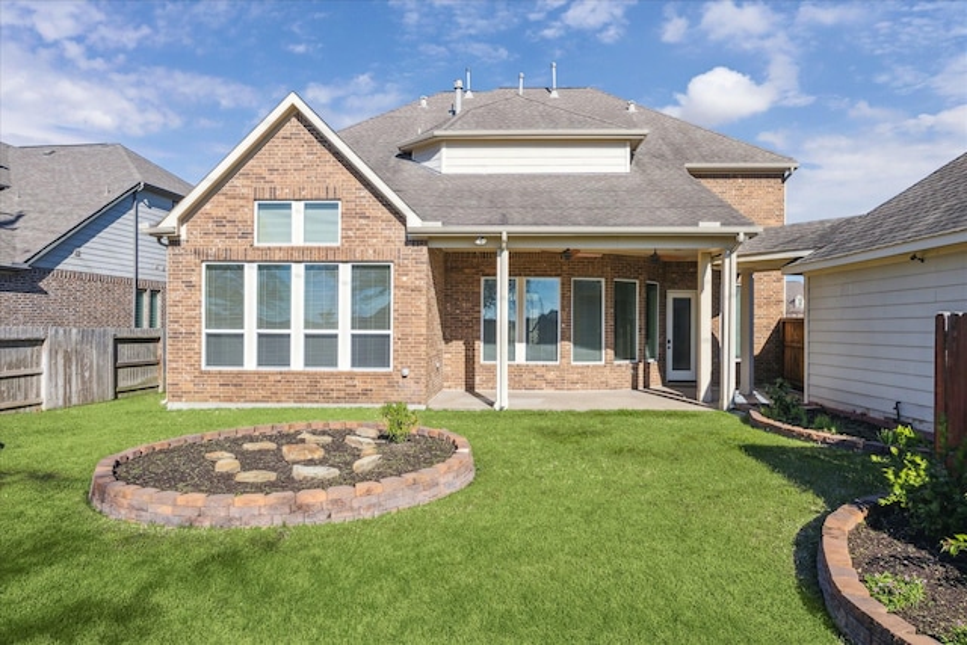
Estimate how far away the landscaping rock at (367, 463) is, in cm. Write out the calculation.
Opposite edges: (352, 470), (381, 456)
Physical span ~ 32.8 cm
Apparent span = sqrt((381 - 352)**2 + (470 - 456)**2) = 32 px
Focal length ~ 560 px
Depth = focal length * physical span / apparent span = 560 * 32.8 / 32 = 574.0 cm
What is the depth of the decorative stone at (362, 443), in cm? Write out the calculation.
Opposite edges: (345, 440), (376, 445)
Physical span ~ 37.9 cm
Apparent span = sqrt((376 - 345)**2 + (445 - 440)**2) = 31 px
Depth = focal length * physical span / apparent span = 560 * 37.9 / 31 = 684.6 cm
